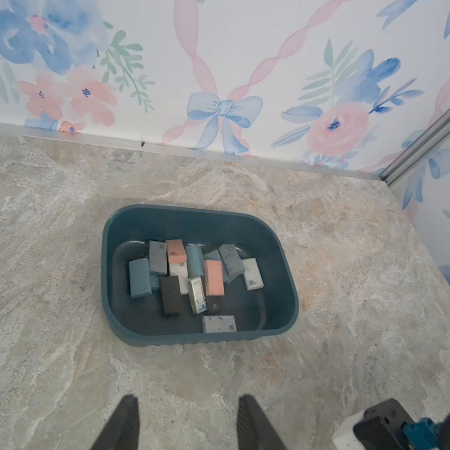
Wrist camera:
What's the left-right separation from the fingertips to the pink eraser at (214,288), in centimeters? Right by 3.3 cm.
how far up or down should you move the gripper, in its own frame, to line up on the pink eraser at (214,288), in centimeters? Down by 14.2 cm.
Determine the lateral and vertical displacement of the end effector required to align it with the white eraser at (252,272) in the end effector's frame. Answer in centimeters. Right by 9.4 cm and down by 15.3 cm.
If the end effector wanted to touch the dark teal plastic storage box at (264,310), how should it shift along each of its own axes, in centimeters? Right by 10.7 cm, down by 18.9 cm and forward by 27.2 cm.
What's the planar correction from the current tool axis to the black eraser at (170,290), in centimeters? Left by 2.4 cm and down by 13.7 cm.
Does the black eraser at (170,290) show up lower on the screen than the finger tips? No.
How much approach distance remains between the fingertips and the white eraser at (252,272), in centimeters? ~31.1 cm.
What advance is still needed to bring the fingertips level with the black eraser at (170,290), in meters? ~0.246 m.
